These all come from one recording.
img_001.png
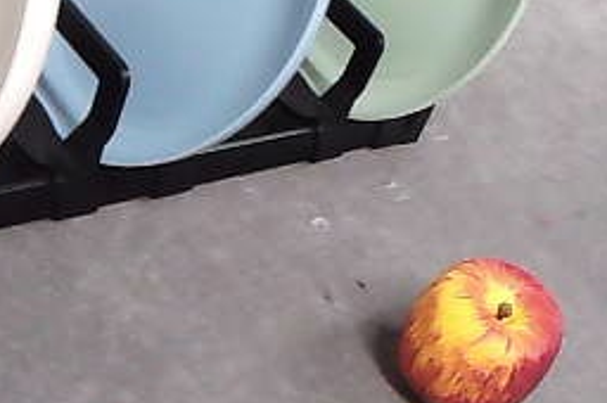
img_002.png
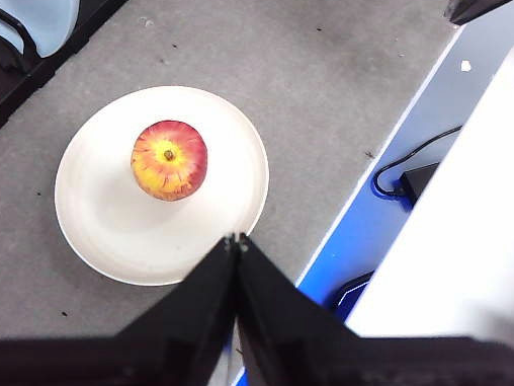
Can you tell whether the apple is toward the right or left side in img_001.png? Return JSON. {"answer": "right"}
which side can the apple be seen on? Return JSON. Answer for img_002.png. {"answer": "left"}
